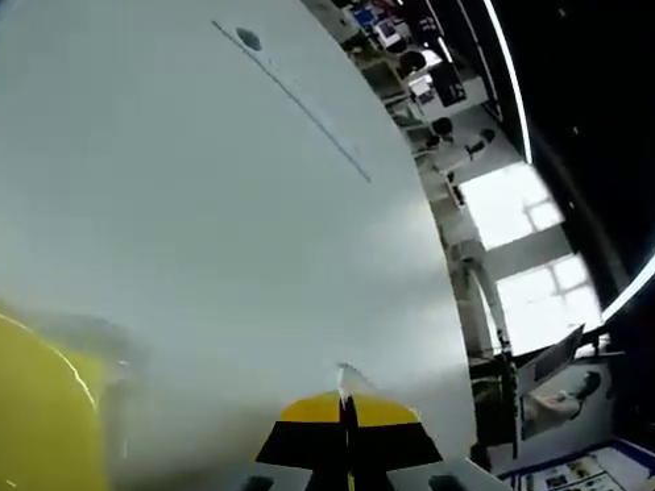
Guess how far point (161, 194) is from the lens. Use a full sentence.
Answer: Point (161, 194) has a depth from the camera of 11.3 centimeters.
does the camera sit more than 200 centimeters from point (531, 115)
Answer: Yep.
What's the depth of point (268, 45) in this frame? Use a full sentence.
Answer: By my estimate, point (268, 45) is 27.0 centimeters from the camera.
Please tell me the depth of point (546, 138) as seen from the camera. Use a full sentence.
Answer: The range from the camera to point (546, 138) is 349.2 centimeters.
